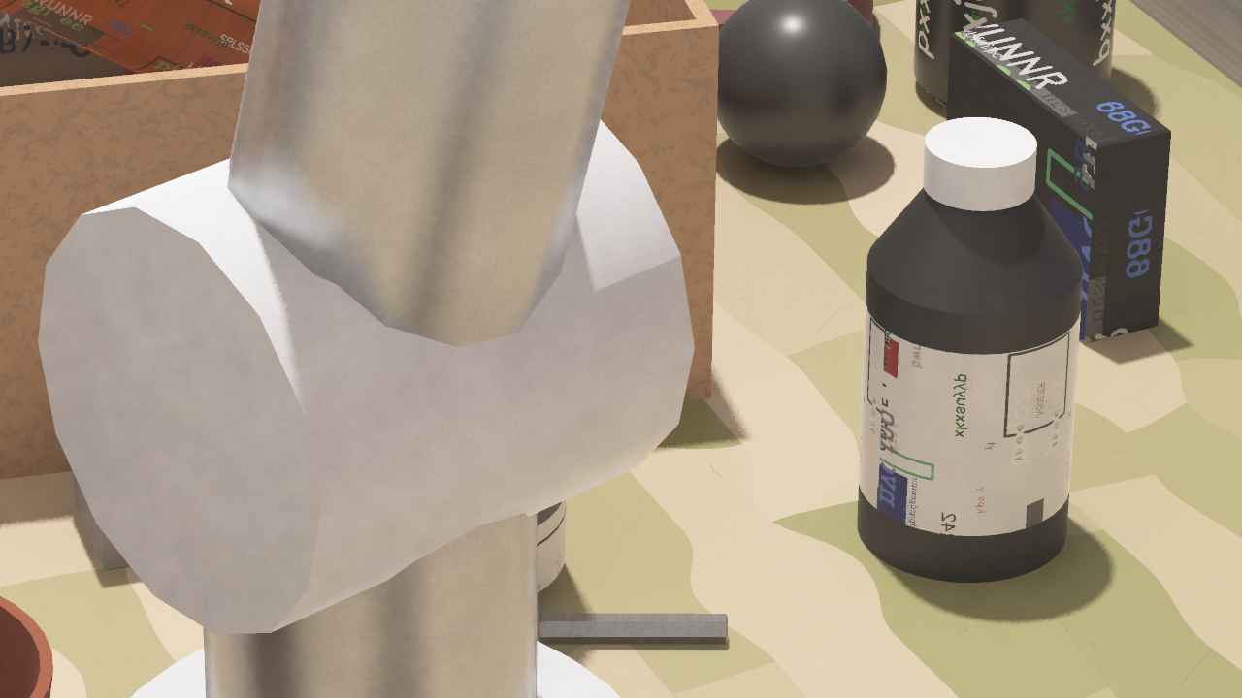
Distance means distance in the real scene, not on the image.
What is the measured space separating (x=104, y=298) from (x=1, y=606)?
81mm

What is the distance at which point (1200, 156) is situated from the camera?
1635mm

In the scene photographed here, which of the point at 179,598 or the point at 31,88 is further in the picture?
the point at 31,88

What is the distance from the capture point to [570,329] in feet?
3.893

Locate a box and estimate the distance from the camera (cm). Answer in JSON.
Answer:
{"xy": [1077, 163], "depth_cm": 150.6}

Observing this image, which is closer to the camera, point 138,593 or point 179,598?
point 179,598

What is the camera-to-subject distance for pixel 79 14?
59.92 inches

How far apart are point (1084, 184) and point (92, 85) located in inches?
11.78

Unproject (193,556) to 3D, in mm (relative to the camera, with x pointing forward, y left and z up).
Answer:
(1193, 99, -48)

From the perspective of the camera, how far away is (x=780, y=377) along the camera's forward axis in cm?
150.7

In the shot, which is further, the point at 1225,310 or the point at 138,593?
the point at 1225,310

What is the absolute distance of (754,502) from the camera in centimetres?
144.5

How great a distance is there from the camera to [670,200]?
146.1cm

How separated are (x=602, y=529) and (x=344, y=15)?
1.143 ft

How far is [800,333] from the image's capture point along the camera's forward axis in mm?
1531

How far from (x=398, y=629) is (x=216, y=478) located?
0.063m

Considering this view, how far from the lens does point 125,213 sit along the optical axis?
1.167 metres

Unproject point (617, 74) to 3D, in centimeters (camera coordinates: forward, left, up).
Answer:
(143.7, 0.1, 7.7)
